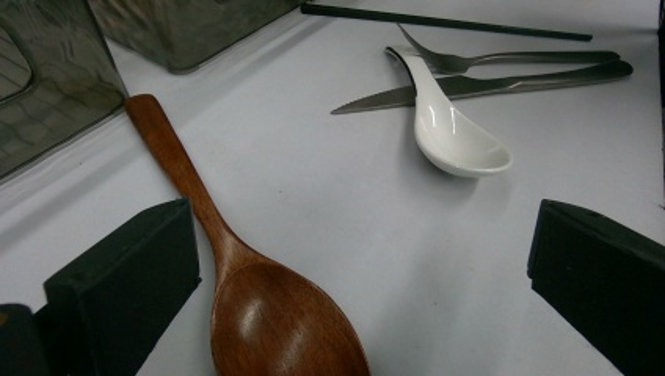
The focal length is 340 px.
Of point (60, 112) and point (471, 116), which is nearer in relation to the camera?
point (60, 112)

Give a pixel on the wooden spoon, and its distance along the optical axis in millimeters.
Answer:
(267, 312), 113 millimeters

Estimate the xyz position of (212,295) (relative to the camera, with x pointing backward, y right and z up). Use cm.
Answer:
(-12.7, -4.5, -4.0)

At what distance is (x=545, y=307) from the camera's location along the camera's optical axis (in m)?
0.136

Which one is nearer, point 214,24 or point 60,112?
point 60,112

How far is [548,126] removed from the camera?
0.681 feet

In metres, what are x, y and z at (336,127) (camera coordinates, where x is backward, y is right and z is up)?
(-0.188, 0.002, 0.033)

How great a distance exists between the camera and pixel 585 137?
0.205 meters

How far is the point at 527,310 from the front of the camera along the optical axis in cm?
13.4

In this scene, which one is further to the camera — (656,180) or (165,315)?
(656,180)

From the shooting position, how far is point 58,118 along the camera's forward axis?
15.3 centimetres

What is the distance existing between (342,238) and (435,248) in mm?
41

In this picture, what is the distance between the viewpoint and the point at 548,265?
0.255 ft

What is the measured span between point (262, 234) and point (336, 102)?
0.316ft

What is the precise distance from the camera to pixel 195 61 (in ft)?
0.667

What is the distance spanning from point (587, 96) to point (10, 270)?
32.5 cm

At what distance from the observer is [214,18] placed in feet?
0.652

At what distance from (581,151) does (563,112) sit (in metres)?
0.036
